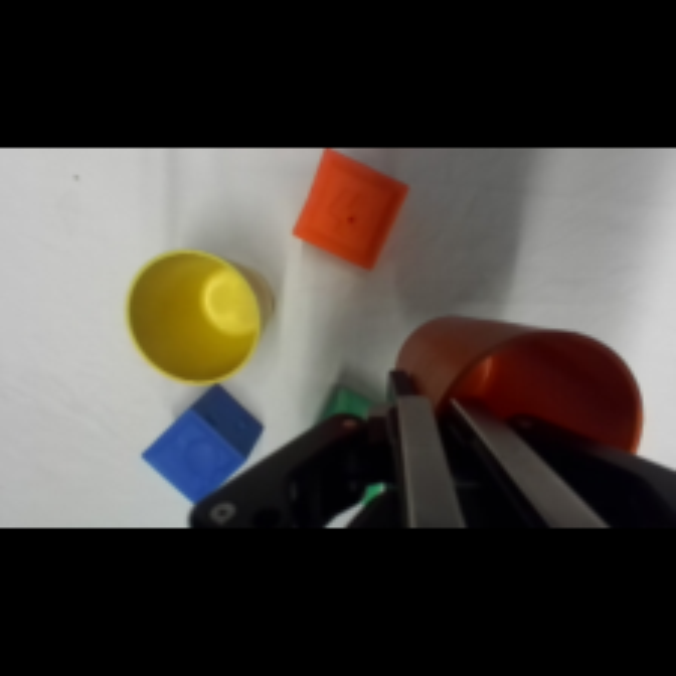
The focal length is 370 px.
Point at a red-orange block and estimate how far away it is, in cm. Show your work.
Location: (351, 209)
Edge pixels: (311, 193), (388, 228)
Size in pixels = √((388 − 311)² + (228 − 193)²) = 85 px
Physical size ≈ 5.1 cm
Distance from the camera = focal length × physical size / size in pixels = 370 × 5.1 / 85 = 22.2 cm
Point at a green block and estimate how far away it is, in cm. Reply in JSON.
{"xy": [351, 402], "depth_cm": 27.4}
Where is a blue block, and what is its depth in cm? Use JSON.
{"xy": [203, 442], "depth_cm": 25.9}
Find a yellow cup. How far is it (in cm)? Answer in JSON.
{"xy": [194, 315], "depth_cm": 27.5}
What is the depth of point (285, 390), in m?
0.30
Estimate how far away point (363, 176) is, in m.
0.21
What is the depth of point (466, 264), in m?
0.27
